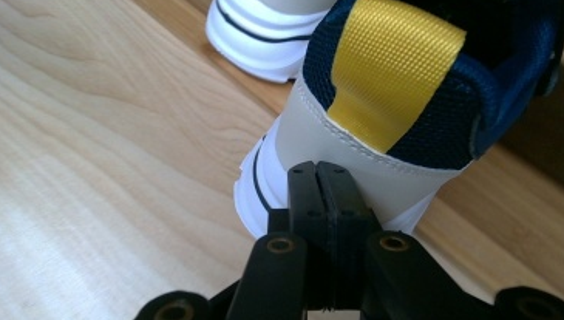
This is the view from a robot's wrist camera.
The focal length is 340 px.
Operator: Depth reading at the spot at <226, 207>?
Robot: 7.0 in.
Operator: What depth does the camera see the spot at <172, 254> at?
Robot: 6.6 in.
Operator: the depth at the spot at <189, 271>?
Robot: 6.4 in.
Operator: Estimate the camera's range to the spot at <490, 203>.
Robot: 7.0 in.
